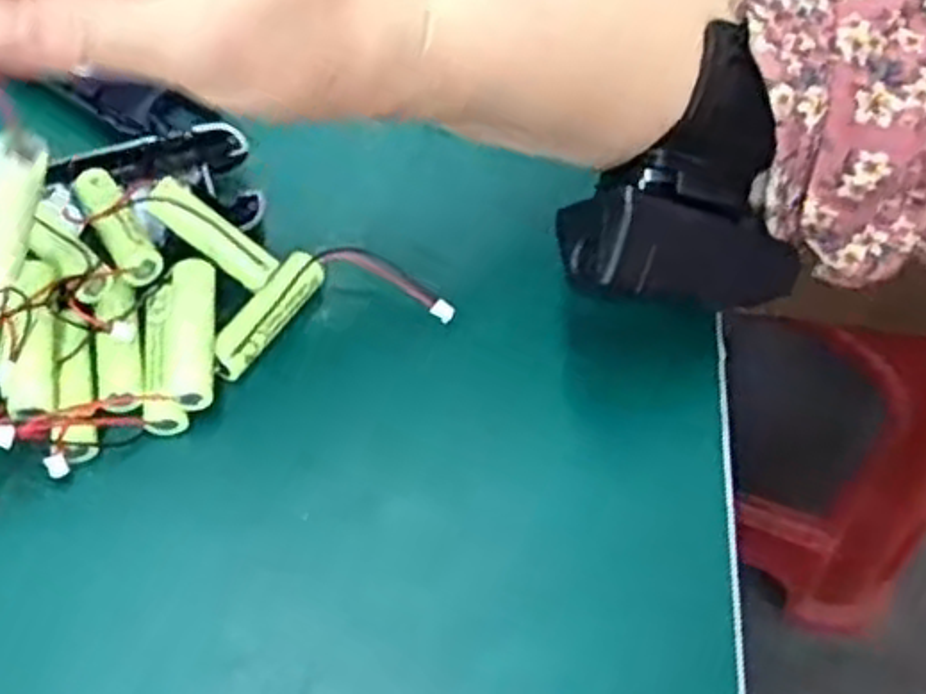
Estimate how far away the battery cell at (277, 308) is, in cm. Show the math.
Edge pixels: (317, 258), (218, 370)
Physical size ≈ 5.0 cm
Size in the image = √((317 − 218)² + (370 − 258)²) = 149 px
Focal length ≈ 1120 px
Depth = focal length × physical size / size in the image = 1120 × 5.0 / 149 = 37.6 cm
